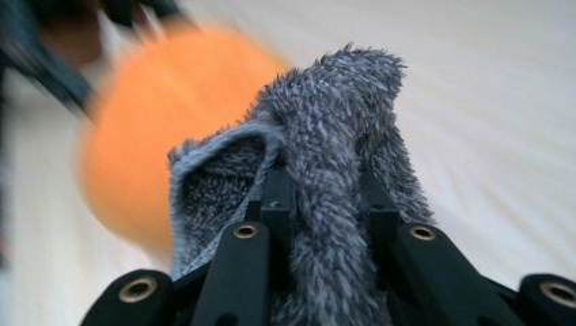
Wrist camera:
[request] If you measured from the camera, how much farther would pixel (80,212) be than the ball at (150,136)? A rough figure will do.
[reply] 55 mm.
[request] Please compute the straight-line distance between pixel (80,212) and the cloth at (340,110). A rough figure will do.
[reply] 181 mm.
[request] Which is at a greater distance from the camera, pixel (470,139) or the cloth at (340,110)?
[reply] Pixel (470,139).
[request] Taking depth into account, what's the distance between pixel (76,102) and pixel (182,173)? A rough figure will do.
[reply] 96 mm.
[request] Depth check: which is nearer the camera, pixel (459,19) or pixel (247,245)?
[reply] Pixel (247,245).
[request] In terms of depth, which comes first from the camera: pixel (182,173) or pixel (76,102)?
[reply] Pixel (182,173).
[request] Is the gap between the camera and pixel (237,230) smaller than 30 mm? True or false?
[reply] False.
